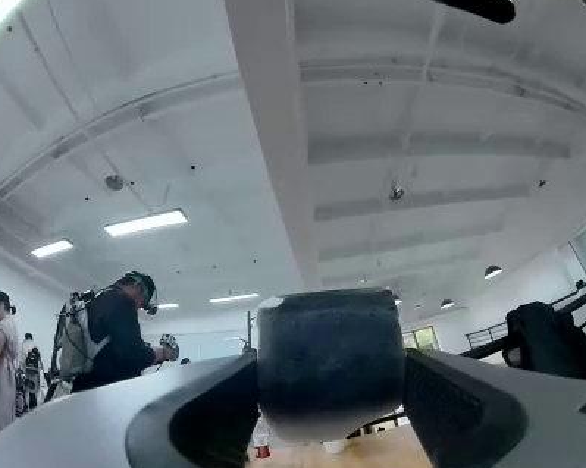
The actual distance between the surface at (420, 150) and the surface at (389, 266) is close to 4.1 m.
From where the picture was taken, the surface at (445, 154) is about 2.8 m away.
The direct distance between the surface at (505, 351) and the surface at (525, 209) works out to 6.0 m.
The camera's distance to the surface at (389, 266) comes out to 6.1 m.
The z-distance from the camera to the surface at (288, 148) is 1.1 m.
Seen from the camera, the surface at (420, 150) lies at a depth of 2.8 m.
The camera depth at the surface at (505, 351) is 0.9 m.
